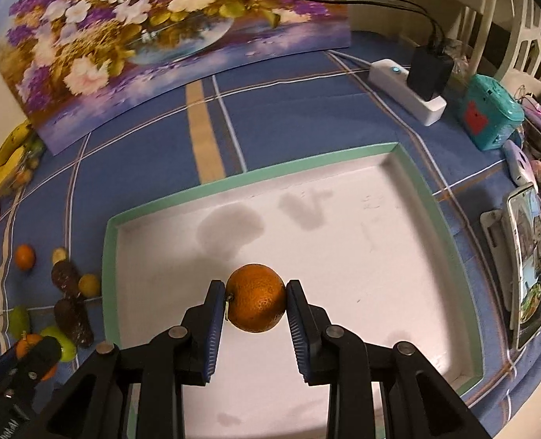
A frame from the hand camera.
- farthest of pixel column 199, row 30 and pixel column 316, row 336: Pixel column 199, row 30
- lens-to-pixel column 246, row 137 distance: 24.8 cm
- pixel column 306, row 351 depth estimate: 7.1 cm
